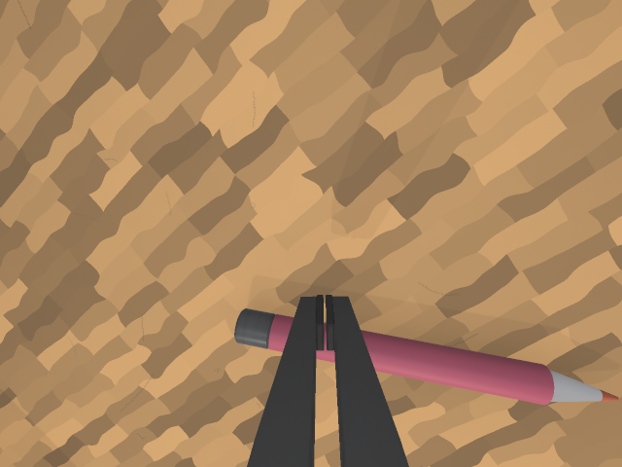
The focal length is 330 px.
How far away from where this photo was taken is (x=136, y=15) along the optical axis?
0.121 meters

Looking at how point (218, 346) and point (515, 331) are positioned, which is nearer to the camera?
point (515, 331)

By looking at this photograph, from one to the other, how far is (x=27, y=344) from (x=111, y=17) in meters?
0.162

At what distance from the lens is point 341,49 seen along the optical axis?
4.47 inches

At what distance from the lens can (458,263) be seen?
0.125 m

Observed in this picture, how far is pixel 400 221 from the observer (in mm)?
124

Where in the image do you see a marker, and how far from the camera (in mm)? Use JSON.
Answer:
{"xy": [434, 363], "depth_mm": 121}

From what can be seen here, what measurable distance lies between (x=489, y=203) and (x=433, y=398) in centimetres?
8.5

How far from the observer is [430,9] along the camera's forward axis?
10.7 cm

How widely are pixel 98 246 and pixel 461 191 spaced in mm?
155

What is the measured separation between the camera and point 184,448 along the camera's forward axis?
0.167 metres

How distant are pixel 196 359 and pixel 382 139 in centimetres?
12.8

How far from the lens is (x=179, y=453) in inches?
6.64

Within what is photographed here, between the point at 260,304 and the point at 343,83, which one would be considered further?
the point at 260,304

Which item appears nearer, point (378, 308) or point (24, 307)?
point (378, 308)

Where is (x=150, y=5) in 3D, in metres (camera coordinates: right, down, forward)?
(-0.059, -0.084, 0.120)

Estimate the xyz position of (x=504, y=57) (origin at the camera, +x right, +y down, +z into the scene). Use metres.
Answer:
(0.064, -0.058, 0.107)

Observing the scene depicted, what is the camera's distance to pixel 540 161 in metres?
0.112
